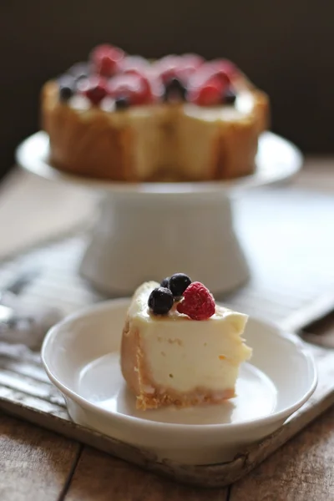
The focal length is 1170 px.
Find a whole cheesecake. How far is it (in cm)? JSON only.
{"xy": [153, 118], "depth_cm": 84.6}
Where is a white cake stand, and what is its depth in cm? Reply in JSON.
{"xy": [167, 222], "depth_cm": 80.7}
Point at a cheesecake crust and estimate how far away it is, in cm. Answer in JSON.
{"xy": [118, 149], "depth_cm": 82.0}
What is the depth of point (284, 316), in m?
0.771
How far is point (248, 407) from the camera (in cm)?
63.5
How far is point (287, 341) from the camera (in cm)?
67.2
